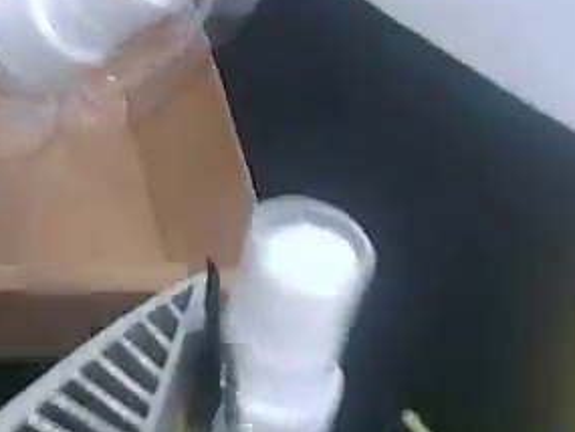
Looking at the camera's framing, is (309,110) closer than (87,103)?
No

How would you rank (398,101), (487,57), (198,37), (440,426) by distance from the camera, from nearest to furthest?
(198,37) → (440,426) → (398,101) → (487,57)

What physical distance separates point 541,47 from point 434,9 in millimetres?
104

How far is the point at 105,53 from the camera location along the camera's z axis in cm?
19.7

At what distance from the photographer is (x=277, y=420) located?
0.139 meters

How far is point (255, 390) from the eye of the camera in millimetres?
136

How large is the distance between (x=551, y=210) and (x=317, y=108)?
218 mm

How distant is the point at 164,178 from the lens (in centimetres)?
36.8

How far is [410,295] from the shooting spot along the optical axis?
0.461 meters

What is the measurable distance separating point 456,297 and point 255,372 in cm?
36.8

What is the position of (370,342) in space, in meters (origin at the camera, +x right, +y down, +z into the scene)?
(0.038, 0.057, 0.421)

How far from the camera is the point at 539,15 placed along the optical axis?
2.462ft

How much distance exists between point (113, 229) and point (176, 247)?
2.5 centimetres

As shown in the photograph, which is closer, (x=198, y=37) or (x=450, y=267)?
(x=198, y=37)

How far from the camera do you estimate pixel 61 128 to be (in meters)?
0.360

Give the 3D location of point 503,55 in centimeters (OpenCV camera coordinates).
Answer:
(18.7, -13.8, 77.8)

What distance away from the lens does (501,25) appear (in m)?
0.772

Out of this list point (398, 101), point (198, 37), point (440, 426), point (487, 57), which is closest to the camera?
point (198, 37)

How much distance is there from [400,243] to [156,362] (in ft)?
1.232

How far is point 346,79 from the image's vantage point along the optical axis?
52.7cm

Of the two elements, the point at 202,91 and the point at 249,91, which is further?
the point at 249,91

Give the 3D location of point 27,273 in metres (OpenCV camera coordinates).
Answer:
(-0.074, 0.016, 0.266)

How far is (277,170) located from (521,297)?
18.6cm
